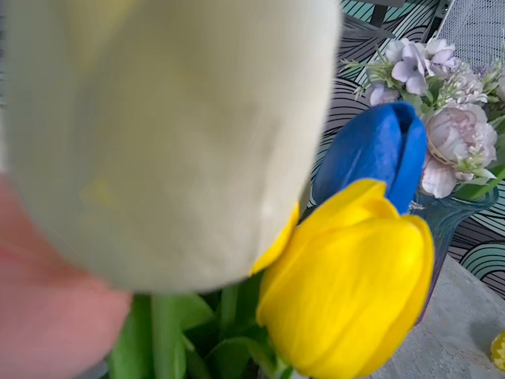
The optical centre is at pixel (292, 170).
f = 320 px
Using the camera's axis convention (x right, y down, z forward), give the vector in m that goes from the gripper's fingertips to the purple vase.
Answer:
(0.164, -0.020, 0.242)
